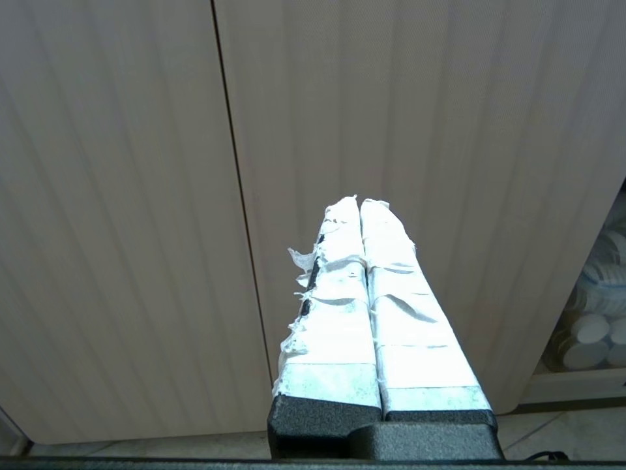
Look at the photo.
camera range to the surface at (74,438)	28.7 inches.
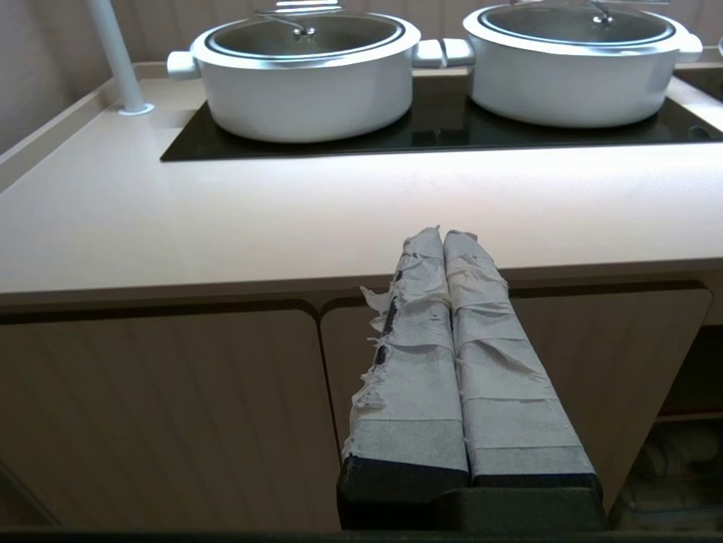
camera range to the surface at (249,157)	26.6 inches.
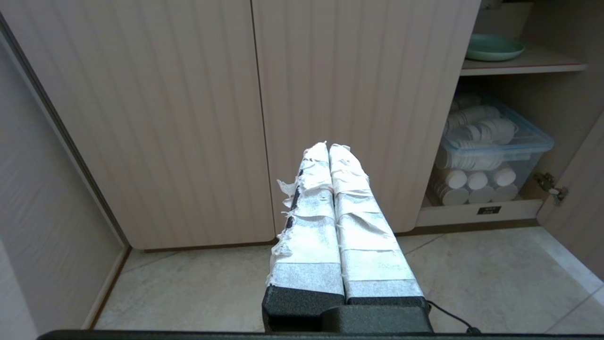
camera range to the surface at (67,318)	27.2 inches.
